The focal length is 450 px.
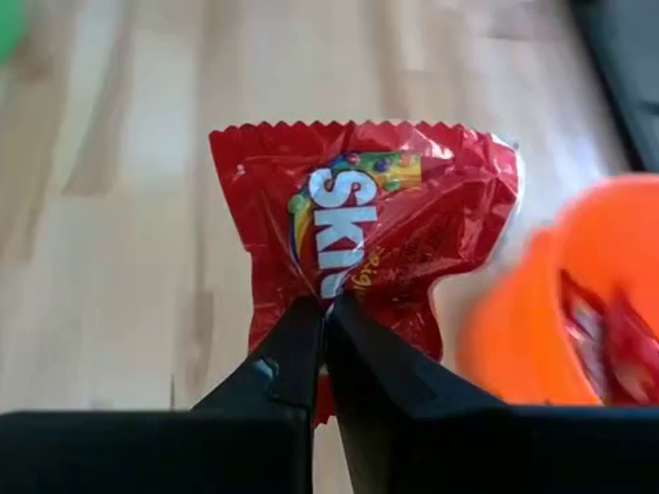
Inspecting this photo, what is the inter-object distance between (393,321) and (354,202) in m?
0.032

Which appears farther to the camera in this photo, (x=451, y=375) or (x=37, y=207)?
(x=37, y=207)

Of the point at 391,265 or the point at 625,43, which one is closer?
the point at 391,265

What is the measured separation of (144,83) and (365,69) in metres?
0.178

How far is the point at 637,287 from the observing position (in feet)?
0.962

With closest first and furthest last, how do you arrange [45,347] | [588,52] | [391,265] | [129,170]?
[391,265] < [45,347] < [129,170] < [588,52]

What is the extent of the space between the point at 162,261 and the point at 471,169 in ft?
0.717

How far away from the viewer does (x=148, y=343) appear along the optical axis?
253 mm

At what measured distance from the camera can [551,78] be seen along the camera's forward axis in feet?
1.380

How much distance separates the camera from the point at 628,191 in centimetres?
22.9

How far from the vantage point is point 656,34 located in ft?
1.639

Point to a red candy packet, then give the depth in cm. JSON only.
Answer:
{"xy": [361, 254], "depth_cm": 10.4}

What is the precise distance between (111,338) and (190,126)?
0.157m

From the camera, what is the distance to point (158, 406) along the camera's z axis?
0.242 metres

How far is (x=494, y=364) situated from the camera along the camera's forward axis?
0.263 m

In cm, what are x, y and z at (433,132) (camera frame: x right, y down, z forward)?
(2.4, -2.7, 10.8)

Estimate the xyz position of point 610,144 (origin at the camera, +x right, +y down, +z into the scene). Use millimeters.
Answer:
(240, -88, 404)

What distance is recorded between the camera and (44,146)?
0.933 ft
